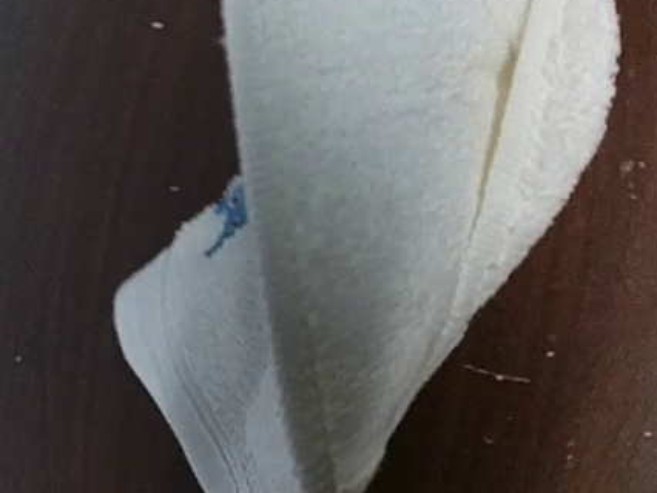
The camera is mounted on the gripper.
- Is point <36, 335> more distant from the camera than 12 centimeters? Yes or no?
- Yes.
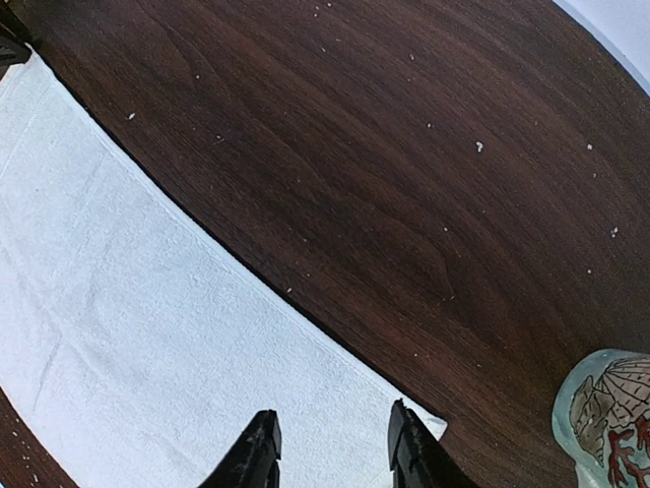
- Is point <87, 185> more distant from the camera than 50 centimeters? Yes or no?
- No.
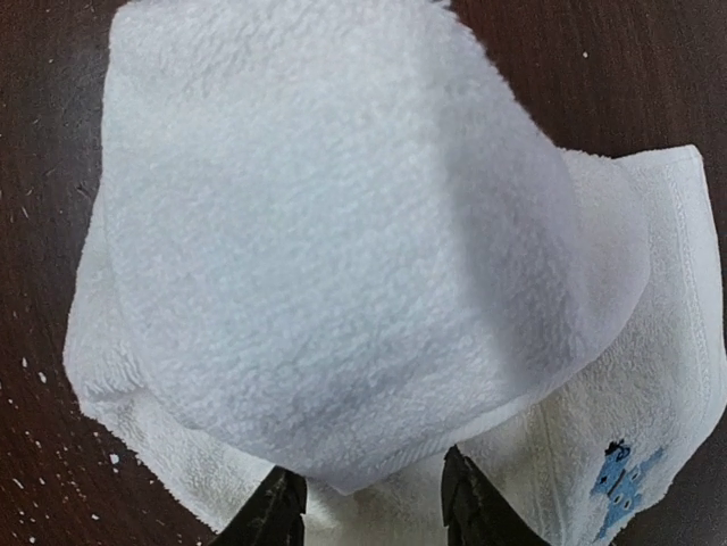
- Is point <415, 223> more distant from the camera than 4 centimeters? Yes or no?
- Yes.
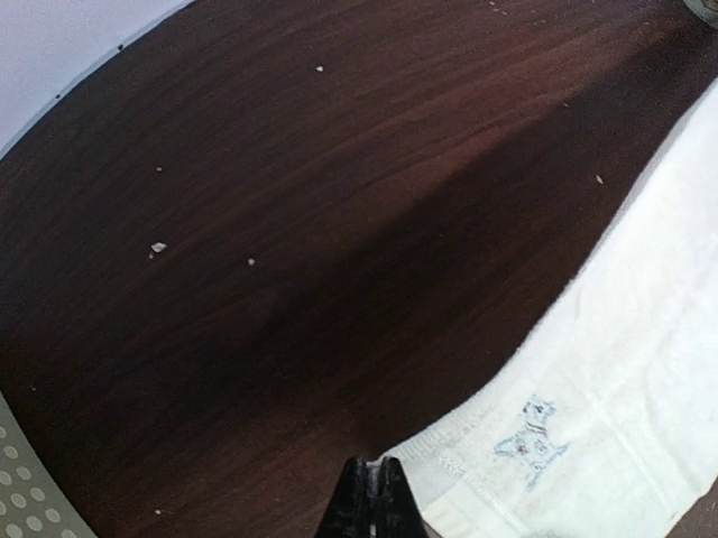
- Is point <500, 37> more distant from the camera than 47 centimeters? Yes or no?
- No.
